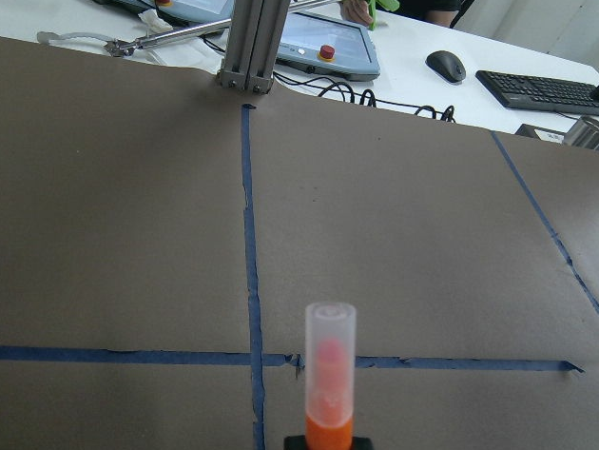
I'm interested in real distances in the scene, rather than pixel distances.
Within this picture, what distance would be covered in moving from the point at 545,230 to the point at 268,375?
0.424 m

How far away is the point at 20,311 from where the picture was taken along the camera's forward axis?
319 millimetres

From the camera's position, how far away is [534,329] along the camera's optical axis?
0.448 metres

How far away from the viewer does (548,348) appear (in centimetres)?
43.6

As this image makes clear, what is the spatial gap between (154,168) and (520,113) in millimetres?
903

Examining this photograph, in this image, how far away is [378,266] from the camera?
447mm

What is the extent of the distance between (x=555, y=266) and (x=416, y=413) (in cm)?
29.2

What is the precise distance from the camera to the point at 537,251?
0.536 metres

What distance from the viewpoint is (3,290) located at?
32.6cm

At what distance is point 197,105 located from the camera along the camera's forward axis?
0.541 metres

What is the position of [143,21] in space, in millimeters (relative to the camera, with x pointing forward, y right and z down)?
(819, -289, -377)

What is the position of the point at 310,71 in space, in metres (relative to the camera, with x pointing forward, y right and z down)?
(0.870, 0.021, -0.300)

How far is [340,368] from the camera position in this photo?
0.458 ft

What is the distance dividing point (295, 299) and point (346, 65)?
2.080 ft

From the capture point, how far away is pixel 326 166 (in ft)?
1.743

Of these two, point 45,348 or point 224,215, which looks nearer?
point 45,348

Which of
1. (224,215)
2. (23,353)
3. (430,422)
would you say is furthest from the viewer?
(224,215)

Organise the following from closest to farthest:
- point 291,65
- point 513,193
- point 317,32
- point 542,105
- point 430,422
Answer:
point 430,422 → point 513,193 → point 291,65 → point 317,32 → point 542,105

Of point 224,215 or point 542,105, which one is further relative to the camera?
point 542,105

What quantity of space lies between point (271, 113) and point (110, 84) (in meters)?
0.195

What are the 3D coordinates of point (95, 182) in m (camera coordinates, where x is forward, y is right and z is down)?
(0.418, -0.193, -0.040)

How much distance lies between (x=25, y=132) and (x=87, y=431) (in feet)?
0.995

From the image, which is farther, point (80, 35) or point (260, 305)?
point (80, 35)
